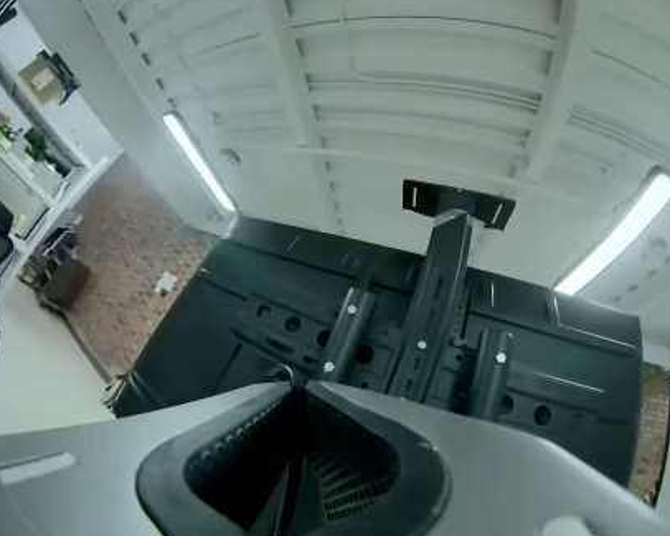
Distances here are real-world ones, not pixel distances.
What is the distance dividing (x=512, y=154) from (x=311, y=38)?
4.638 feet

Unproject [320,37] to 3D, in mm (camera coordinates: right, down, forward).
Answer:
(-38, -1345, 1135)

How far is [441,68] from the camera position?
1.096 metres

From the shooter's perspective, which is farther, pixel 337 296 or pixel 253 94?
pixel 253 94

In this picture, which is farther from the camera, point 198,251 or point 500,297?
point 198,251

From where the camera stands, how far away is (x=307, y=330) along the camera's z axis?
16.44 inches

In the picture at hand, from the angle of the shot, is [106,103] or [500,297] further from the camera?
[106,103]

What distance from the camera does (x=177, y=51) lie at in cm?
135.6

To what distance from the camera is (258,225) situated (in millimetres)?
722

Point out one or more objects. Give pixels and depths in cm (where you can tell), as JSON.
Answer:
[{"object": "brick wall", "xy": [139, 256], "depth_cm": 318.3}, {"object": "screen stand", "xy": [444, 307], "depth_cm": 39.6}, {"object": "cable", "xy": [281, 521]}]

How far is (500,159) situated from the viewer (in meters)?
1.414

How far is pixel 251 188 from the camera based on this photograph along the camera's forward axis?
243.0cm

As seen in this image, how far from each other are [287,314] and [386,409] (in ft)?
1.227

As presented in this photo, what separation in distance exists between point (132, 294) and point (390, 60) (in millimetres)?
3907

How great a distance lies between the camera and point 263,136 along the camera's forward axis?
195.9 cm

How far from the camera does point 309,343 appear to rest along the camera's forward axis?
1.329 ft

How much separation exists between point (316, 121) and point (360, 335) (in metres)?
1.779

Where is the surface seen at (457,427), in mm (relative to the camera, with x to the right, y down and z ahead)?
(40, 51, 69)
